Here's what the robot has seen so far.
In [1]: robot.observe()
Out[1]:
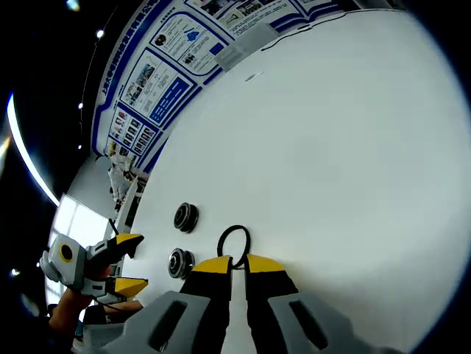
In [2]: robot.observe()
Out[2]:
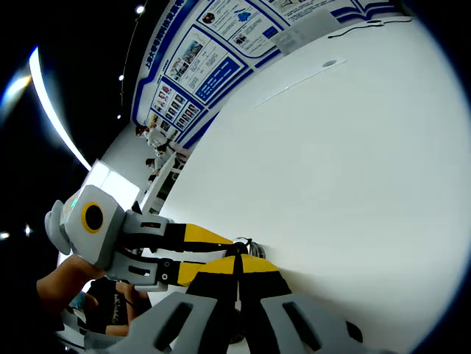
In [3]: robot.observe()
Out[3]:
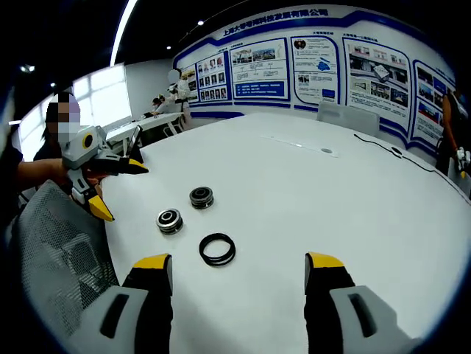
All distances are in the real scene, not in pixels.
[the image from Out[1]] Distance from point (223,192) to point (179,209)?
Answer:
8.1 centimetres
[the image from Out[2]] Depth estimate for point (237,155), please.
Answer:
31.0 centimetres
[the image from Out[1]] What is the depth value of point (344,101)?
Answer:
12.6 centimetres
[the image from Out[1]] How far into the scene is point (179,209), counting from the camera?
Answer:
22.4 centimetres
